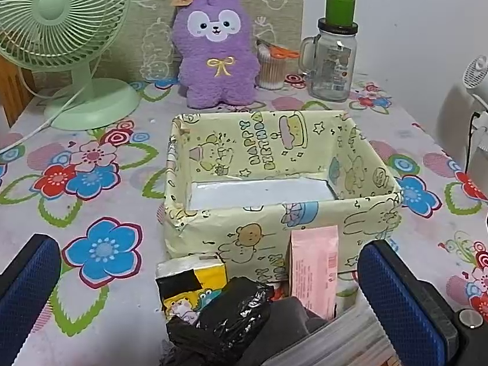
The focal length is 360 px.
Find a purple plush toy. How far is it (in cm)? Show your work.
Pixel: (211, 33)
Edge pixels: (180, 53), (252, 41)
Apparent span = sqrt((252 - 180)^2 + (53 - 41)^2) = 73 px
Actual span ≈ 12.4 cm
Distance = focal length * actual span / apparent span = 360 * 12.4 / 73 = 61.2 cm
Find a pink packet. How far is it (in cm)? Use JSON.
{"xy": [312, 275], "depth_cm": 25.8}
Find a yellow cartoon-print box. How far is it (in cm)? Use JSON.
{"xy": [225, 146], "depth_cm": 39.3}
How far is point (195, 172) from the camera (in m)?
0.409
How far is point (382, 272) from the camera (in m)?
0.089
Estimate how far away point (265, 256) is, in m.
0.275
